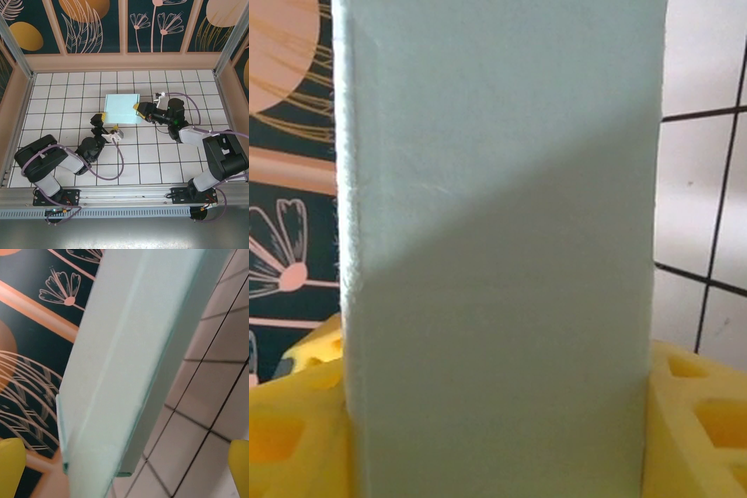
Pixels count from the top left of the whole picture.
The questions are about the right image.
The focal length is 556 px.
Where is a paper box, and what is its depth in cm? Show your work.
Location: (500, 196)
Endpoints: (341, 236), (652, 236)
Size in pixels = 652 - 341 = 311 px
Actual size ≈ 4.0 cm
Depth = focal length · actual size / size in pixels = 556 · 4.0 / 311 = 7.2 cm
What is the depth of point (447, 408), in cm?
7.2
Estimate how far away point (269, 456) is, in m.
0.072
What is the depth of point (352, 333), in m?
0.070
